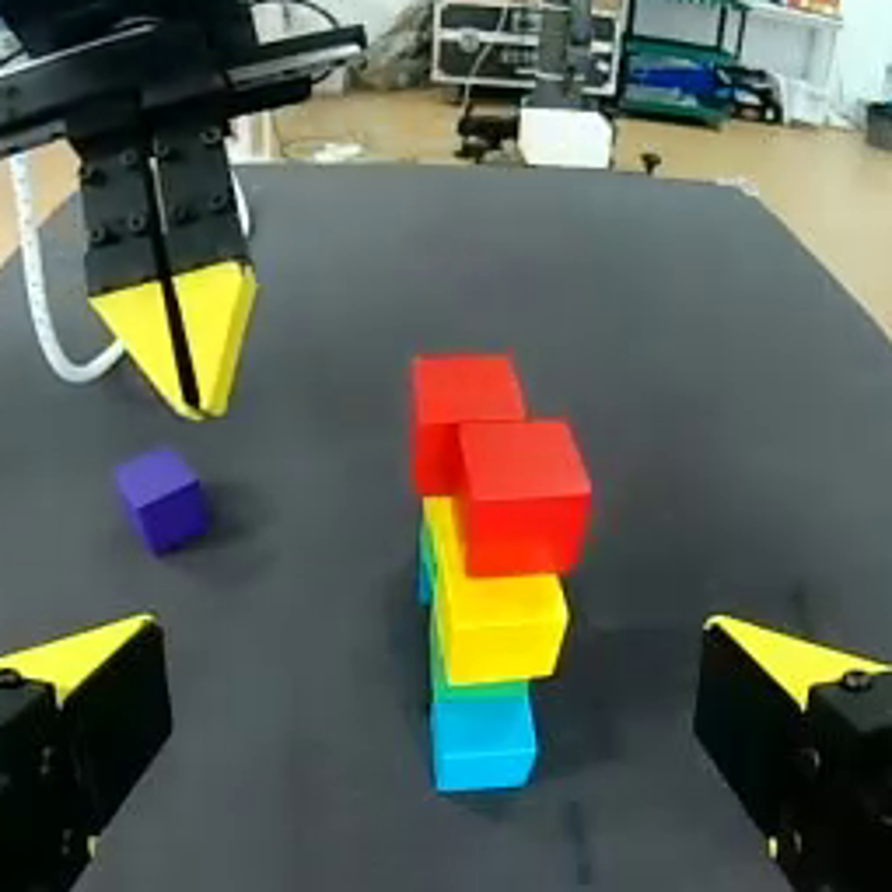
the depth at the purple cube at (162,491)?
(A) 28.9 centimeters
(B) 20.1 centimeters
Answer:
A
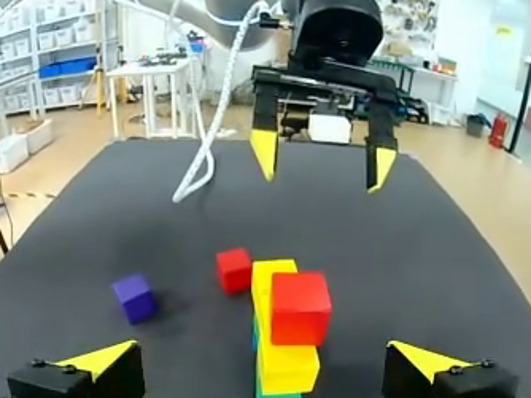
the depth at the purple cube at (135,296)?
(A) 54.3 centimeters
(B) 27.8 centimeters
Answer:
B
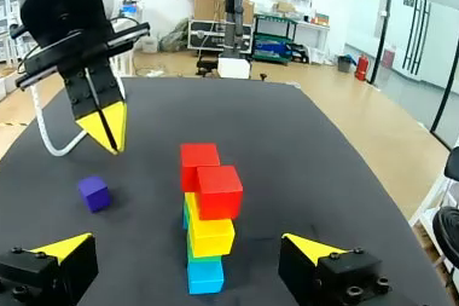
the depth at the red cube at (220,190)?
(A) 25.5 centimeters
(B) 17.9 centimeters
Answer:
B
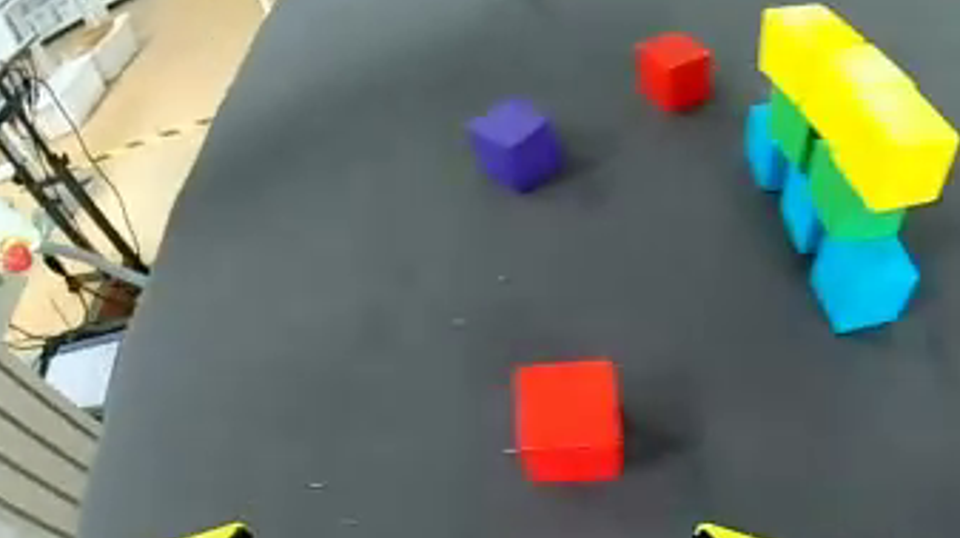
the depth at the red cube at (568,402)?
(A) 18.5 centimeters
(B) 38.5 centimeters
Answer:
A
